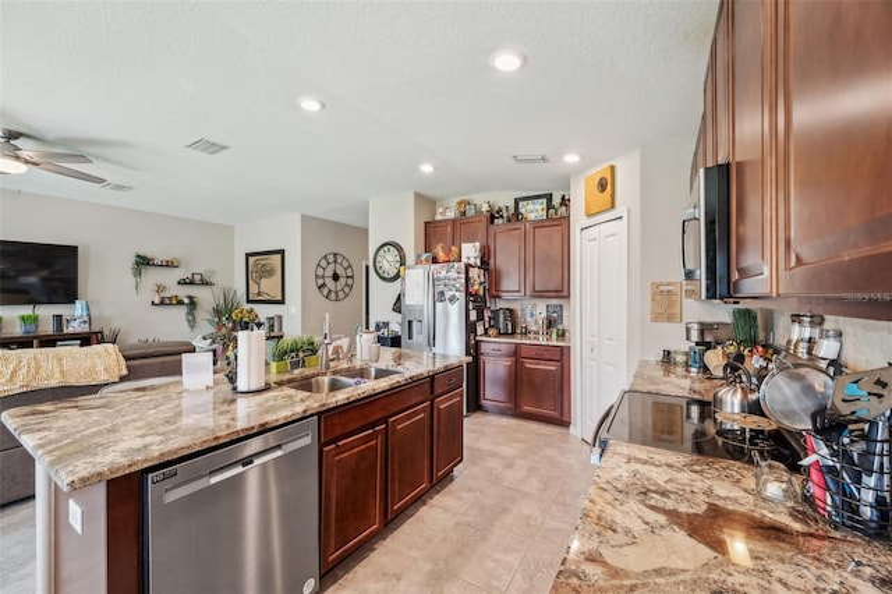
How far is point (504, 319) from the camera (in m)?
4.785
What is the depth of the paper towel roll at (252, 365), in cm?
182.8
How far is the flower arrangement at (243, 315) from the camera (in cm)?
229.1
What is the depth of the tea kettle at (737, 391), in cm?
151.4
